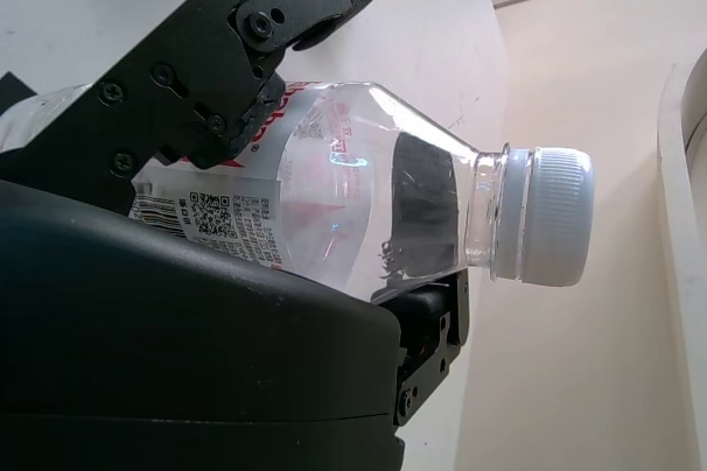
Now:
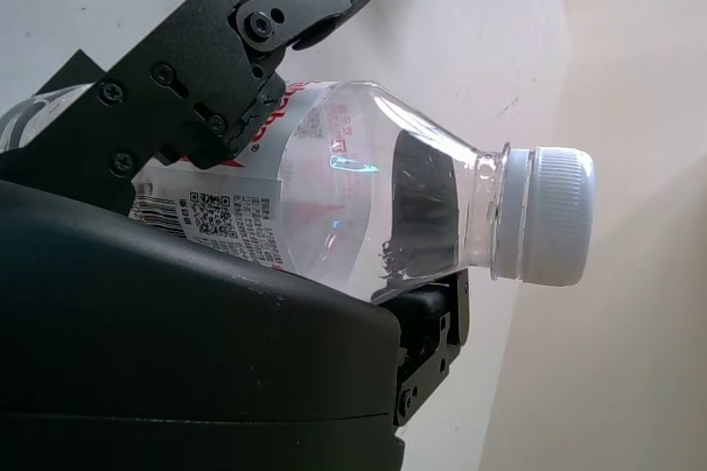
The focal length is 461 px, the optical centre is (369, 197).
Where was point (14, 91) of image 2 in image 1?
out of view
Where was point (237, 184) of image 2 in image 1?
moved
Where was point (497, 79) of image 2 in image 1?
[441, 100]
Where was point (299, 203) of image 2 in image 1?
moved
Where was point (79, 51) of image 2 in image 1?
[8, 74]
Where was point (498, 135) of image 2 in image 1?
hidden
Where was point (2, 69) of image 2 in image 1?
out of view
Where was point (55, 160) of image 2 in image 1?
on the gripper
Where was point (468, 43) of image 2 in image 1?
[410, 66]
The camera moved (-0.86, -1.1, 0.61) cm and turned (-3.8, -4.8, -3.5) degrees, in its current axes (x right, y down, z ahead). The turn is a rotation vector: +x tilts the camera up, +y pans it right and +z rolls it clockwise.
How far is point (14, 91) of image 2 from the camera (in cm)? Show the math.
In image 1: out of view, so can't triangulate
Depth ≈ 15.6 cm
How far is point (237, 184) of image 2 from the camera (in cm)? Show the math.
In image 1: it moved, so can't triangulate
Depth ≈ 10.4 cm
